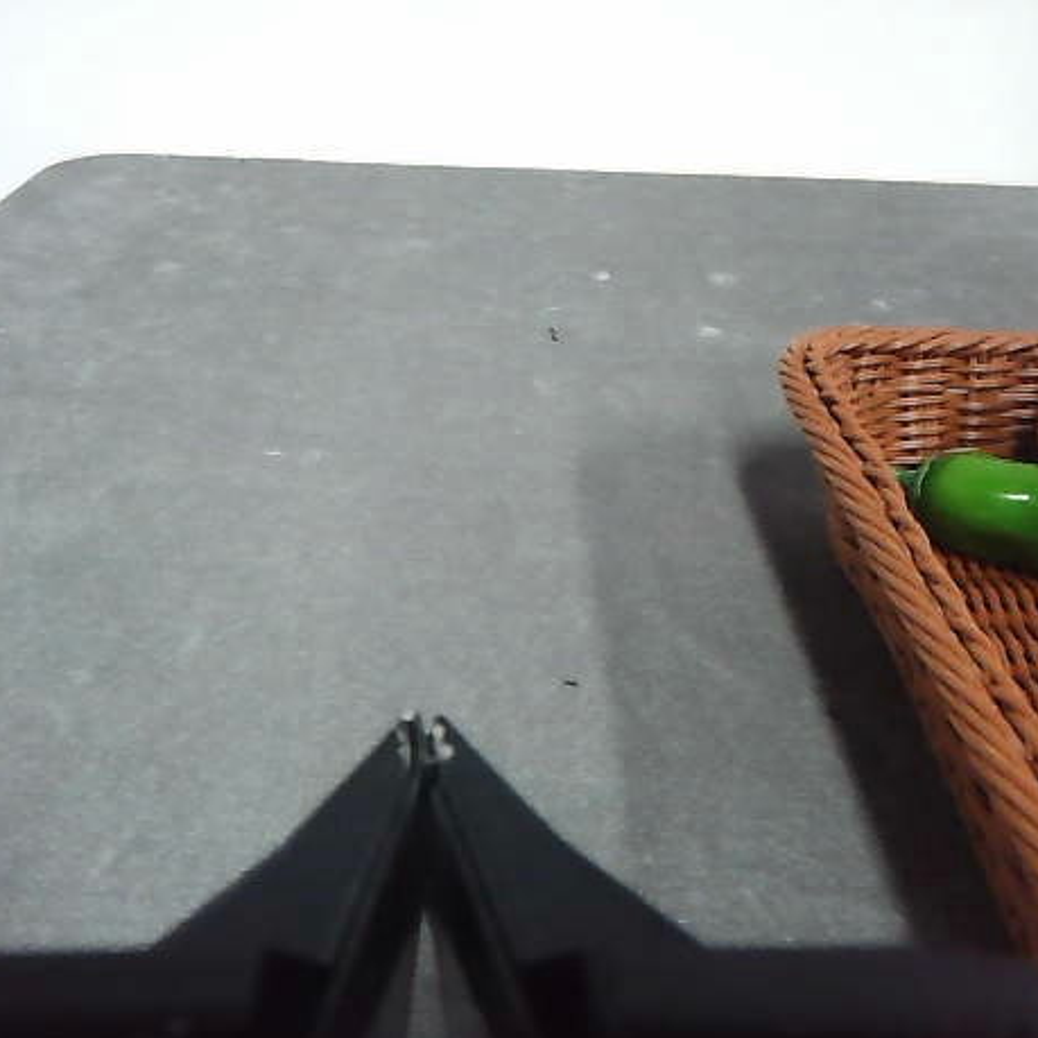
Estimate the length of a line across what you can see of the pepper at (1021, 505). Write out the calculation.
Physical size ~ 3.1 cm
Endpoints: (1006, 563), (1033, 465)
Apparent size = sqrt((1033 - 1006)**2 + (563 - 465)**2) = 102 px
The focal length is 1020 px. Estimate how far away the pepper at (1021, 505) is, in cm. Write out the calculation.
Depth = focal length * physical size / apparent size = 1020 * 3.1 / 102 = 31.0 cm
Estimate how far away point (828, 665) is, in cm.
30.9
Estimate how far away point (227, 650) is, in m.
0.312
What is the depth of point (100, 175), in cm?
71.0
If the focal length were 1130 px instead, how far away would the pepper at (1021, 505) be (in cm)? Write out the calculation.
Depth = focal length * physical size / apparent size = 1130 * 3.1 / 102 = 34.3 cm
